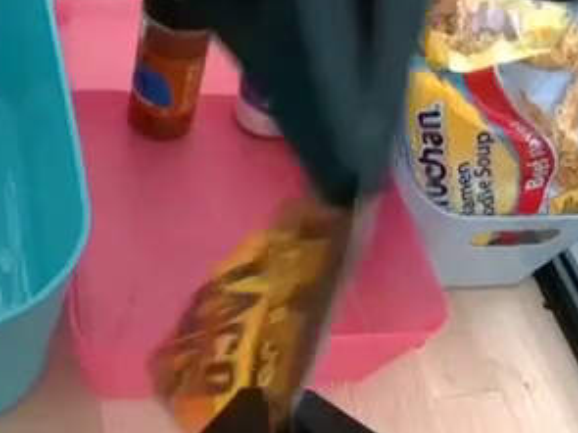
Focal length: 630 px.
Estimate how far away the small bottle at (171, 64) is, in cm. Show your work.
Actual size: about 4.2 cm
Opposite edges: (135, 60), (203, 69)
Apparent size = sqrt((203 - 135)^2 + (69 - 60)^2) = 69 px
Distance = focal length * actual size / apparent size = 630 * 4.2 / 69 = 38.3 cm
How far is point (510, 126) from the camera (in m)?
0.299
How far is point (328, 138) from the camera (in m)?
0.110
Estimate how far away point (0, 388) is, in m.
0.271
